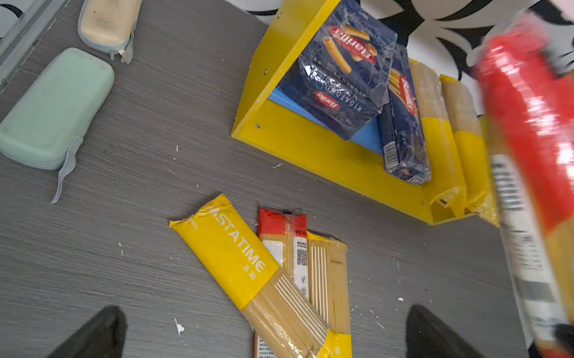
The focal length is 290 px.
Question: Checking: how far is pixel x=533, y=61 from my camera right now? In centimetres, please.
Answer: 19cm.

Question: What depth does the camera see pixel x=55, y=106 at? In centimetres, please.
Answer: 35cm.

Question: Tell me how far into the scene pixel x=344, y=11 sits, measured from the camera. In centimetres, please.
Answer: 46cm.

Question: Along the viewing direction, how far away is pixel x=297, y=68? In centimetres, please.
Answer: 37cm.

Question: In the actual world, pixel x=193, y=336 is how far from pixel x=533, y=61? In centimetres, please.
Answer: 44cm.

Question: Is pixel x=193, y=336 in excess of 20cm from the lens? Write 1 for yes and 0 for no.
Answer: 1

